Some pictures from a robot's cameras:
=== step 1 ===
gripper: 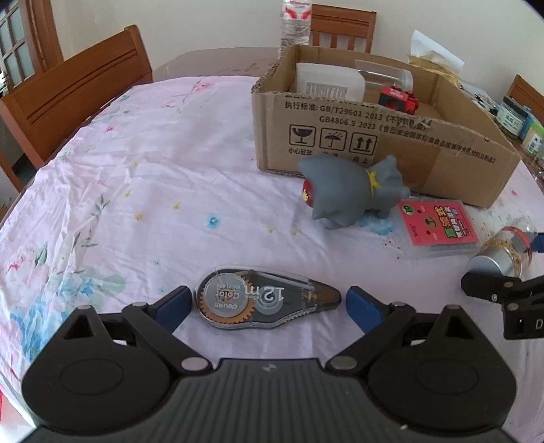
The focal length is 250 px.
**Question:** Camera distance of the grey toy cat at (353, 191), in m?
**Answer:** about 0.159 meters

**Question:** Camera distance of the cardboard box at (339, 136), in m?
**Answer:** about 0.178 meters

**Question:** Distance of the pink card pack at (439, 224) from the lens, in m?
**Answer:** about 0.174 meters

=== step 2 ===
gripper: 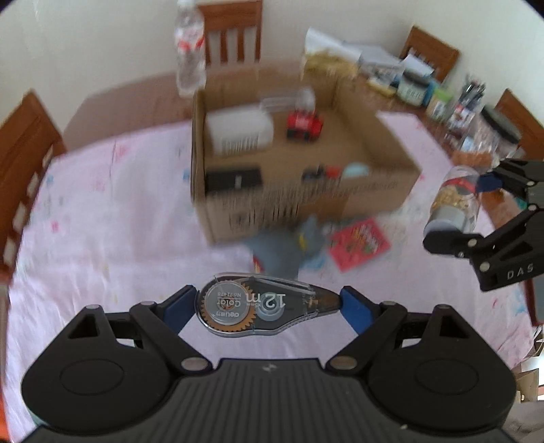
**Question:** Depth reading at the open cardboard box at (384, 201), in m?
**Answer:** about 0.278 meters

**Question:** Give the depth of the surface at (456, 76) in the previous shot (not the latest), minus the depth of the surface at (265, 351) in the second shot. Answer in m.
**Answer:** 0.139 meters

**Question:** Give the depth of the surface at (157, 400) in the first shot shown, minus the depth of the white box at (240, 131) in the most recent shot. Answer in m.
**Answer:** -0.268 meters

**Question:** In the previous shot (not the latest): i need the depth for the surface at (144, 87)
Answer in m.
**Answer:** about 0.387 meters

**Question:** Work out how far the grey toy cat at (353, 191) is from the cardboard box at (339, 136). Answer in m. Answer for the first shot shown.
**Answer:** about 0.049 meters

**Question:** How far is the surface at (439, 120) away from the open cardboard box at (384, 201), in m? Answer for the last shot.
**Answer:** about 0.411 meters

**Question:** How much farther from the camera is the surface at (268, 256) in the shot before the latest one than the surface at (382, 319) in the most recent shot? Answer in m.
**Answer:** 0.089 meters

